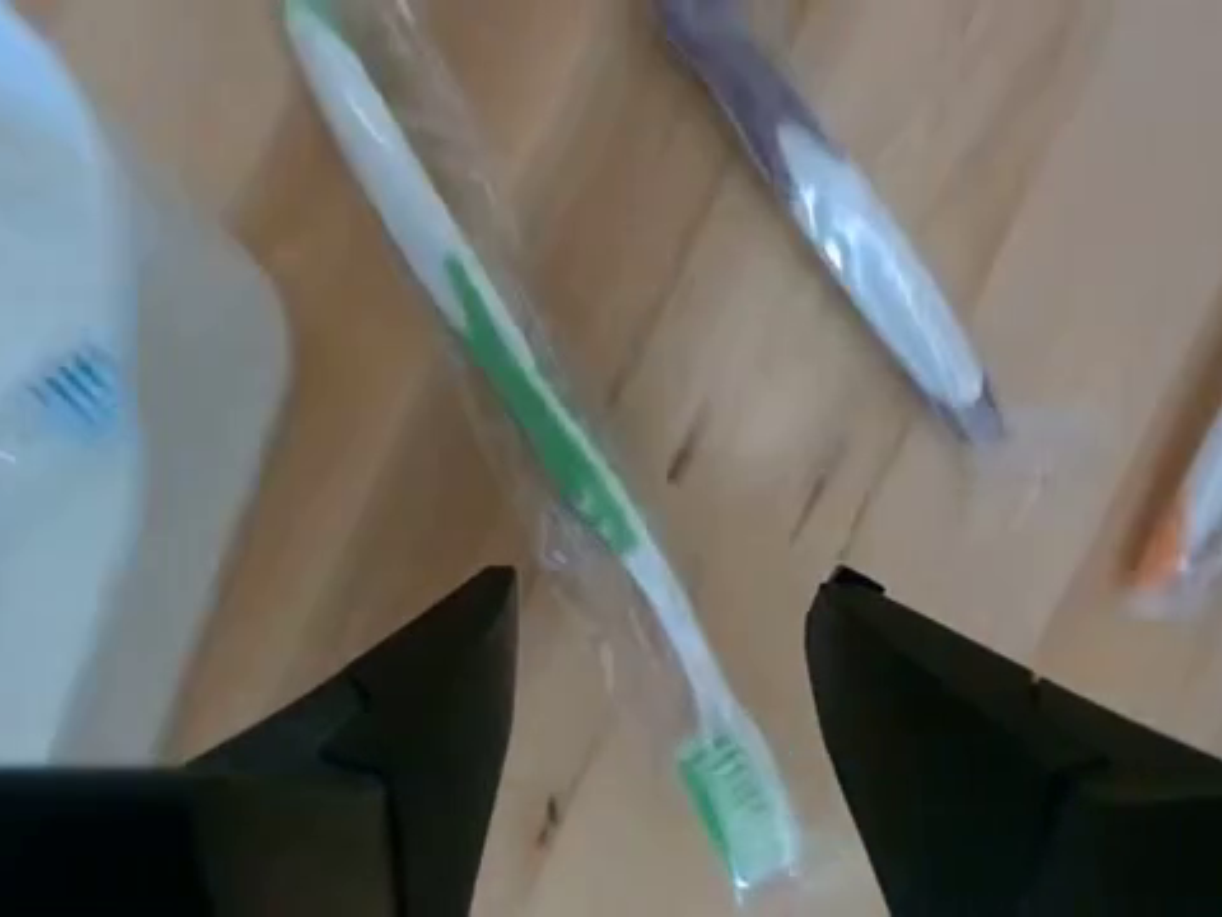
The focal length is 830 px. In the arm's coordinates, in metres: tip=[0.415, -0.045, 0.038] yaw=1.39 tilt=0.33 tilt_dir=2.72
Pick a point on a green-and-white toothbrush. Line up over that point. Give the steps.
Green-and-white toothbrush: pixel (533, 436)
Where the gripper would land: (623, 554)
Gap right in the picture ~ -0.017 m
Gap up in the picture ~ 0.021 m
Picture right, in the arm's axes = (cos(yaw), sin(yaw)) = (cos(1.39), sin(1.39)) = (0.180, 0.984)
Picture up, in the arm's axes = (-sin(yaw), cos(yaw)) = (-0.984, 0.180)
Move = gap right * picture right + gap up * picture up = -0.017 * (0.180, 0.984) + 0.021 * (-0.984, 0.180) = (-0.024, -0.013) m
New position = tip + move = (0.415, -0.045) + (-0.024, -0.013) = (0.391, -0.058) m
Length of the move = sqrt((-0.024)**2 + (-0.013)**2) = 0.027 m
Lined up before moving (within 0.02 m)? 0.027 >= 0.02, so no
